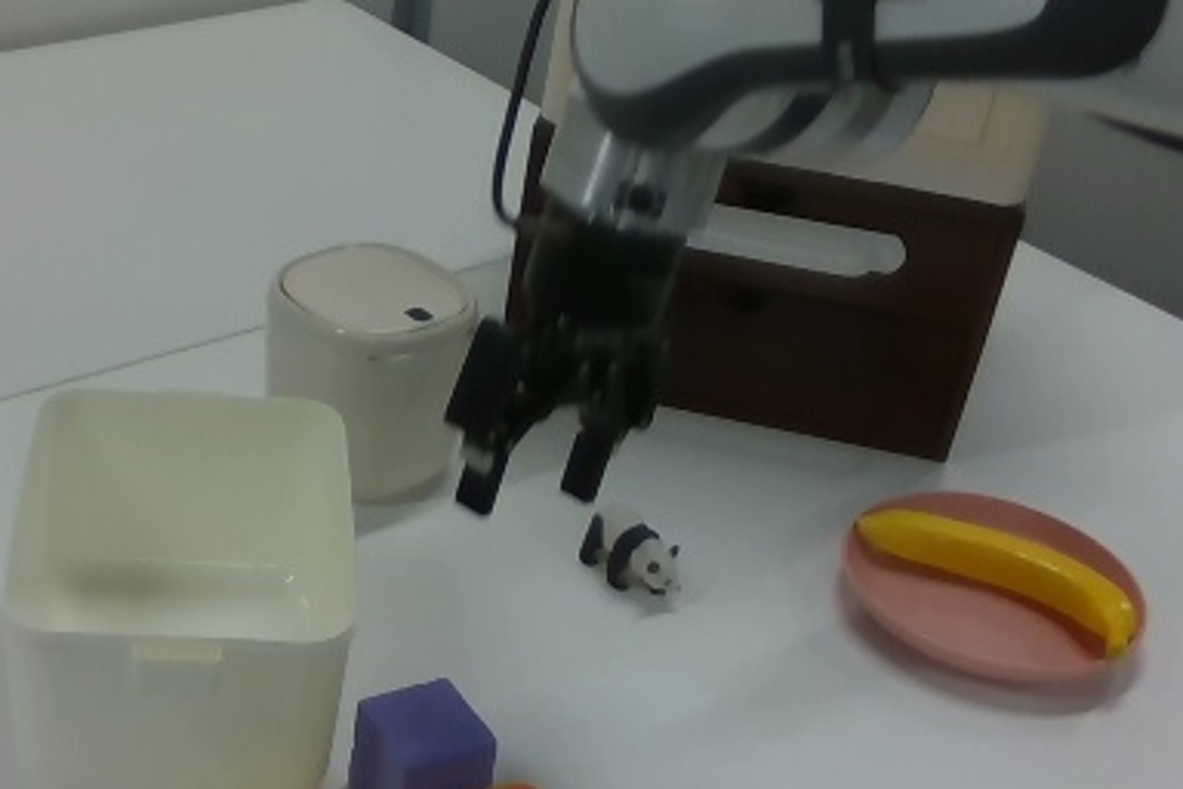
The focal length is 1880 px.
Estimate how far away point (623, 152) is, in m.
0.910
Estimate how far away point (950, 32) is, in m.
0.692
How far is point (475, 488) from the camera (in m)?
0.966
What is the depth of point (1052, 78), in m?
0.682
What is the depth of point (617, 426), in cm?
102.3
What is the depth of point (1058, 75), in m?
0.679
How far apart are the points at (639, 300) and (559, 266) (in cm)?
4.4
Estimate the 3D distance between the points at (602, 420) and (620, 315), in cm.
10.2
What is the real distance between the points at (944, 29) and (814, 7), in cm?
5.5
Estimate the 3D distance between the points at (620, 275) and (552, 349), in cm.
5.1
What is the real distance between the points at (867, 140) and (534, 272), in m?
0.185
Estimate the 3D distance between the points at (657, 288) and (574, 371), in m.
0.059
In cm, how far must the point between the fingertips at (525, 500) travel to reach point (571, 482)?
4.4
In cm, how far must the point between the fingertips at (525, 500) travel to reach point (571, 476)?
4.5
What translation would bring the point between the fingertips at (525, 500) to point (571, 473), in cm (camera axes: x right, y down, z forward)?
2.8, -1.5, 3.2
